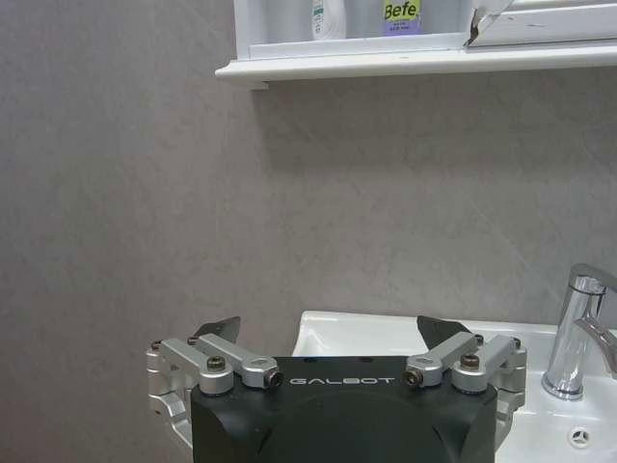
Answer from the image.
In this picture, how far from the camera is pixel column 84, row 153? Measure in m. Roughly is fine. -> about 0.65 m
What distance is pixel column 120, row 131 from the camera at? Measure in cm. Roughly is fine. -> about 63 cm
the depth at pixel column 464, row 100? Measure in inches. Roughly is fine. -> about 21 in
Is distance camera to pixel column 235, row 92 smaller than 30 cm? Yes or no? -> no
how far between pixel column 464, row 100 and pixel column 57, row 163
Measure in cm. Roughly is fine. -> about 69 cm
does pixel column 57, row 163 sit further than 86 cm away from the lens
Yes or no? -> no
